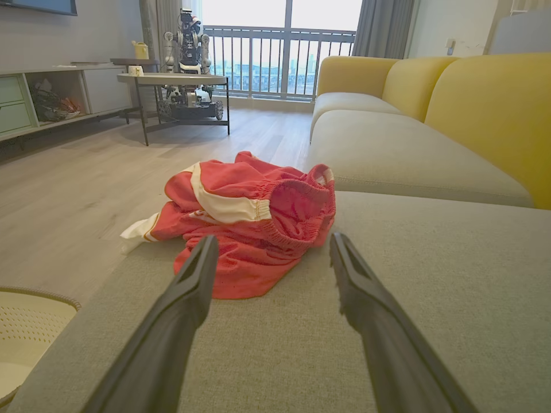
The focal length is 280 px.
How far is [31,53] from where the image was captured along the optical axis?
2041 millimetres

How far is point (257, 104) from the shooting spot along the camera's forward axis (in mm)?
3960

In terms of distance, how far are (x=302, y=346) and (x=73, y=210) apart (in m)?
1.320

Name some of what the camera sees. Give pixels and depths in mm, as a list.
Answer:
- yellow backrest [536, 114]: 781 mm

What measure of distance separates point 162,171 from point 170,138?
76.2 centimetres

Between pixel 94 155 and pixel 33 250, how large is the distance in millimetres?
1105

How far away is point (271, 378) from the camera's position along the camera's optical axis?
0.706ft

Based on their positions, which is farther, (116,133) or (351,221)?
(116,133)

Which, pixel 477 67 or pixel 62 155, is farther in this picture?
pixel 62 155

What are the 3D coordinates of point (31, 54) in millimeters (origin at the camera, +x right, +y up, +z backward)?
(-1835, 1149, -2050)

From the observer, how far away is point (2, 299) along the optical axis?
562 mm

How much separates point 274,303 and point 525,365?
22.3 cm

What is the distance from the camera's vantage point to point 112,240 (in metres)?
1.028

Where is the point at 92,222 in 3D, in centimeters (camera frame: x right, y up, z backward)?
(-74.5, -6.6, -111.9)

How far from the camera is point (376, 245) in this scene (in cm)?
36.1

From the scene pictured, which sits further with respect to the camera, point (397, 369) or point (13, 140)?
point (13, 140)

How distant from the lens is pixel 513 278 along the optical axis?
31.0 centimetres

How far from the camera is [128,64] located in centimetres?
267.5
